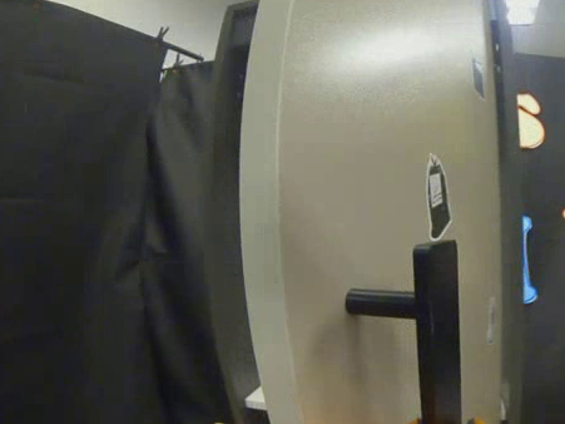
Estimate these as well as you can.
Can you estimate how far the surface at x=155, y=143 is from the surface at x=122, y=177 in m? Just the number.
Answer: 0.2
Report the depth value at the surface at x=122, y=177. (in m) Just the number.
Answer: 1.3
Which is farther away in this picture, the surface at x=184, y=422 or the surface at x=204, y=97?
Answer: surface at x=204, y=97
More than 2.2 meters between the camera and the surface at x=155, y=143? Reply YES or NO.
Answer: NO.
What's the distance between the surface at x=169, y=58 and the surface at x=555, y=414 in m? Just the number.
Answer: 2.0
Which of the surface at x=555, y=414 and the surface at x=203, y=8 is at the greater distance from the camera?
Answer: surface at x=203, y=8
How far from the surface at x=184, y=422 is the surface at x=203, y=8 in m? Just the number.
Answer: 2.4
